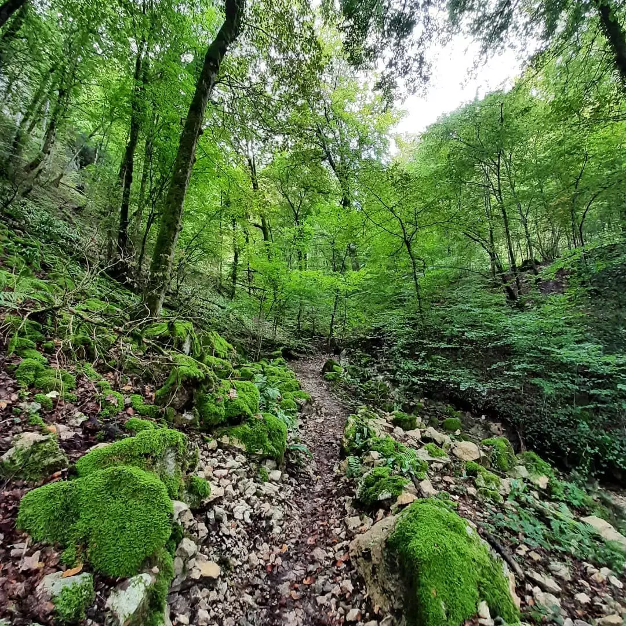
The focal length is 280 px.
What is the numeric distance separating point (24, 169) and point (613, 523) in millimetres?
12304

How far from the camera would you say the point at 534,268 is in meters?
10.5

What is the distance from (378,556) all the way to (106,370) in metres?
3.81

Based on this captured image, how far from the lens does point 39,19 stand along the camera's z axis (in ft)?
18.5

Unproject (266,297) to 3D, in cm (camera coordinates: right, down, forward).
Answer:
(-151, -52, 916)

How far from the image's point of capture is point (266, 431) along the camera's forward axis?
3.99 m

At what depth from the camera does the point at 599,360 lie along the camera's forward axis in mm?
4336

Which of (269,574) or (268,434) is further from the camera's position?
(268,434)

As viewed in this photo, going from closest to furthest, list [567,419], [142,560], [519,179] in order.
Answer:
[142,560]
[567,419]
[519,179]

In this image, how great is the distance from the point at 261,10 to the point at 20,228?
264 inches

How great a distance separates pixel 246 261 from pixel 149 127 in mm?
4721

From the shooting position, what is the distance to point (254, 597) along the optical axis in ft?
7.65

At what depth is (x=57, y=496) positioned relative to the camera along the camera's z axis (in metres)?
1.90

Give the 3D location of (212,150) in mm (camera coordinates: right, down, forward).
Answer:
(-2654, -4275, 7383)

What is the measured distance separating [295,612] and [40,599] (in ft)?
5.90

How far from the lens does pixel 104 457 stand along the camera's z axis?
2.32 meters

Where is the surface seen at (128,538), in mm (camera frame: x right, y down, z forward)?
(-1246, 1519, 1888)

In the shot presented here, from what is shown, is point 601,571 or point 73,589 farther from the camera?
point 601,571

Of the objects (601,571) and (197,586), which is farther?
(601,571)

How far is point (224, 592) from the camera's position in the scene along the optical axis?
7.36 feet

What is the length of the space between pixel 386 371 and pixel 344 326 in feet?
10.1

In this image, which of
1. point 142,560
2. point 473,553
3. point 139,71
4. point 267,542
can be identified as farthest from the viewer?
point 139,71

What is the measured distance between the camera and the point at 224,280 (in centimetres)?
998
